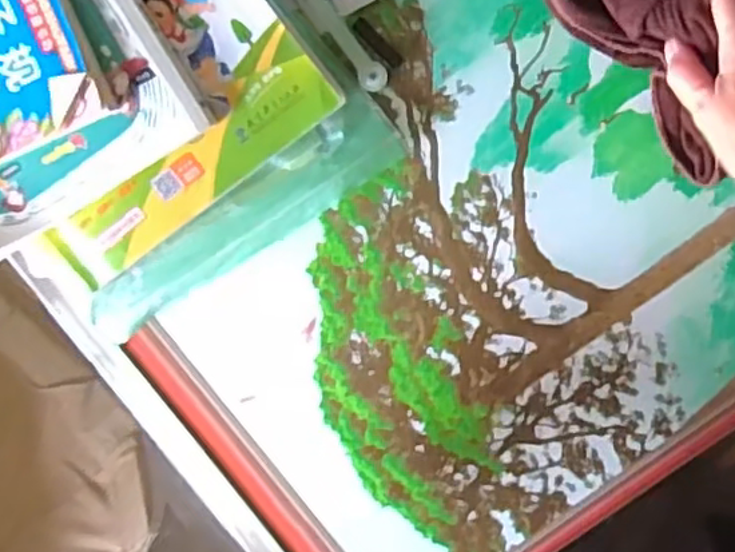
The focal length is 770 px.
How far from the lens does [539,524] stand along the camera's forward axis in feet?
1.761

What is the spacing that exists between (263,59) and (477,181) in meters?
0.153

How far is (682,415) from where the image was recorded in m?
0.500

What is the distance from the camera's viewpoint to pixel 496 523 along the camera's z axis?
1.775 ft

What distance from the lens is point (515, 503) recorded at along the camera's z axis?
0.536 metres

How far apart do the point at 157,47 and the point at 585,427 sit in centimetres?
36.1

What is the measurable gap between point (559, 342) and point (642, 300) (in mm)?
62

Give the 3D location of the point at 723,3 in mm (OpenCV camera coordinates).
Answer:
(196, -149, 382)

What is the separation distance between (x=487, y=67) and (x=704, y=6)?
140 millimetres

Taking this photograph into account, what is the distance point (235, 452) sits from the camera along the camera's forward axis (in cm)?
57.8

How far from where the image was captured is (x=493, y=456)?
0.532m

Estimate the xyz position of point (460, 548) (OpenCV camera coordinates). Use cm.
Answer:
(6.7, 18.4, 55.2)

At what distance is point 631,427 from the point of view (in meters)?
0.509

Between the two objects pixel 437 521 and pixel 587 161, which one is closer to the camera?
pixel 587 161

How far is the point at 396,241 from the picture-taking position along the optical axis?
1.682 feet

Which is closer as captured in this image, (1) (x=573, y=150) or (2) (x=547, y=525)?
(1) (x=573, y=150)

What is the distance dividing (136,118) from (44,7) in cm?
7.8

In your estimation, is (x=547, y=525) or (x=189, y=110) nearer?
(x=189, y=110)

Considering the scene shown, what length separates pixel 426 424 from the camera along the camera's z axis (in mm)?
535

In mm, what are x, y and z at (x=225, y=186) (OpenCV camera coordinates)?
(-84, -57, 483)

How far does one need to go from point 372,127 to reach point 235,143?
0.271 ft
